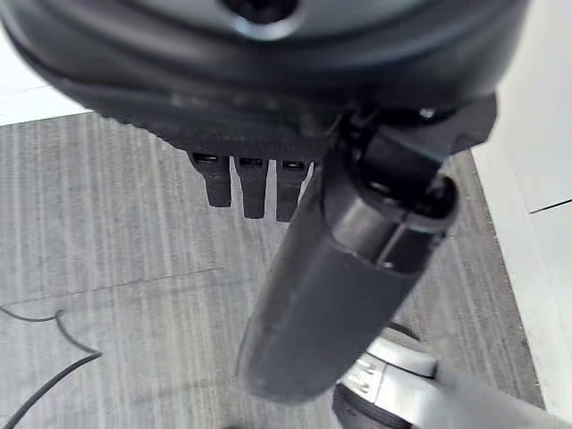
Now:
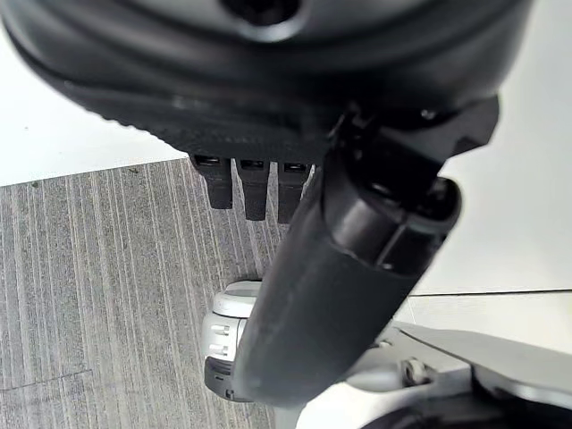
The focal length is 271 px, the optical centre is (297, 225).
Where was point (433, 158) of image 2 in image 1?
on the gripper
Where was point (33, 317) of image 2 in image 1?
[171, 220]
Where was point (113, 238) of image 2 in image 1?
hidden
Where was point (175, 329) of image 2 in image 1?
hidden
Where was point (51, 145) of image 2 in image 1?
hidden
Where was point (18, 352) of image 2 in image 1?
[158, 249]
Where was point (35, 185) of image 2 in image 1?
hidden
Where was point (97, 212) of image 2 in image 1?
hidden
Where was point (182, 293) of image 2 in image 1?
hidden
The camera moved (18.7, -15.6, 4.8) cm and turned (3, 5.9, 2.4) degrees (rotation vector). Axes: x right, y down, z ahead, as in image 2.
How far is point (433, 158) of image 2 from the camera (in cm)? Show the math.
Match in image 1: it moves with the camera, so can't triangulate
Estimated depth ~ 5.4 cm
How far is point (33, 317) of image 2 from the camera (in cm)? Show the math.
Match in image 1: (171, 220)
Lens distortion: small
With the camera's turn undone = (171, 220) rotated by (-3, -5.9, -2.4) degrees = (135, 241)
Parallax in x = 135 - 33 = 102 px
Pixels from centre = 135 - 297 = -162 px
Depth = (focal length * move right - pixels from centre * move ahead) / parallax = (271 * 18.7 - (-162) * 4.8) / 102 = (5067.7 - (-777.6)) / 102 = 5845.3 / 102 = 57.3 cm
